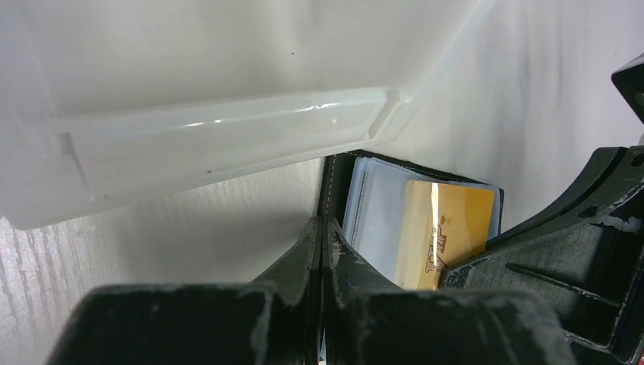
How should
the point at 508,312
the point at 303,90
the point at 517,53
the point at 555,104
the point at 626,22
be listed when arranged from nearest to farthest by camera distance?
the point at 508,312
the point at 303,90
the point at 517,53
the point at 555,104
the point at 626,22

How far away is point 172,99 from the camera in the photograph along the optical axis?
0.378ft

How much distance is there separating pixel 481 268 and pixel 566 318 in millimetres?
45

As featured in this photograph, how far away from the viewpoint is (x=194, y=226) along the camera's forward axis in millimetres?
123

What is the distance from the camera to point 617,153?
0.568 ft

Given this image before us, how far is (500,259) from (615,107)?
1.076 ft

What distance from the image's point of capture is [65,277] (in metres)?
0.10

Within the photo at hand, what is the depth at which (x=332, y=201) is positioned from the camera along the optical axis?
15.3 cm

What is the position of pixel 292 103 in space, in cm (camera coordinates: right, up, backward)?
(-1.0, 2.3, -9.4)

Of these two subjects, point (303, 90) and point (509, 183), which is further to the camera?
point (509, 183)

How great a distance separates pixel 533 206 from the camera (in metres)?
0.27

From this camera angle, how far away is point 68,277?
0.10m

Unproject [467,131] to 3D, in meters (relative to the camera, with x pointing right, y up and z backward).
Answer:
(0.092, 0.034, -0.214)

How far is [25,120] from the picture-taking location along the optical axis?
0.309 ft

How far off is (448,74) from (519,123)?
92 millimetres

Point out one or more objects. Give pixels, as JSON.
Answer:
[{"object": "clear box", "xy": [228, 129]}]

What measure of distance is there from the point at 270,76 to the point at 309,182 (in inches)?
1.90

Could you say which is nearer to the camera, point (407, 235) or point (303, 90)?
point (303, 90)
